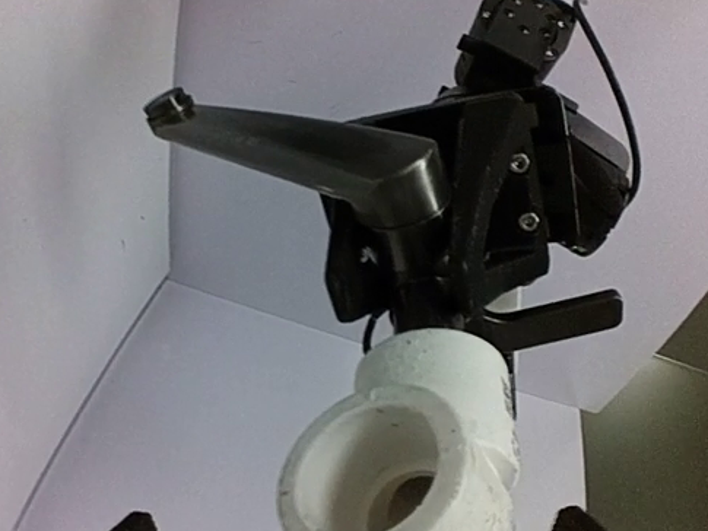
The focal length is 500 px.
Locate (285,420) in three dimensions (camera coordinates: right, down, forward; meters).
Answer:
(-0.120, 0.270, 0.842)

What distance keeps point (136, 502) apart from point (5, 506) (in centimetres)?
21.0

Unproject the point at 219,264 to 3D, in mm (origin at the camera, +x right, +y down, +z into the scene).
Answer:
(-260, -2, 954)

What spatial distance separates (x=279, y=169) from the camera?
15.7 centimetres

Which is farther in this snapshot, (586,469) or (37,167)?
(586,469)

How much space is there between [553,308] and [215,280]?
89.7 centimetres

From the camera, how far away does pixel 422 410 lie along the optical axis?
0.291 feet

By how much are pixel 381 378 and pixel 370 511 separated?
0.028 meters

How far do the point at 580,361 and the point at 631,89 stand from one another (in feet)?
1.790

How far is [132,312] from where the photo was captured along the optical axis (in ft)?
2.717

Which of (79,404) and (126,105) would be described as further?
(79,404)

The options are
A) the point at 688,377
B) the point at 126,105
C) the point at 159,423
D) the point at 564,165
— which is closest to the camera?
the point at 564,165

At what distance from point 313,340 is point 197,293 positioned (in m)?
0.257

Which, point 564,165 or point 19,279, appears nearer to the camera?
point 564,165

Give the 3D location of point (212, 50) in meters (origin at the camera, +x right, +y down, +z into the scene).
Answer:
(-0.209, -0.320, 0.682)

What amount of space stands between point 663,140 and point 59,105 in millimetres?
775

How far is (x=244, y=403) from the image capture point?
84.8cm

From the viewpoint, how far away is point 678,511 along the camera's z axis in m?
0.897

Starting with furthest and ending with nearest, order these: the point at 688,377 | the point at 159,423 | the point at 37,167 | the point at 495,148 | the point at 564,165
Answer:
the point at 688,377 → the point at 159,423 → the point at 37,167 → the point at 564,165 → the point at 495,148

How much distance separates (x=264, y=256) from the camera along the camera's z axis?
3.013 feet

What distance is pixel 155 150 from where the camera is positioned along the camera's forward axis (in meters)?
0.729

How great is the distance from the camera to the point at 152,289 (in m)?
0.892

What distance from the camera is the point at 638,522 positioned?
0.855 m
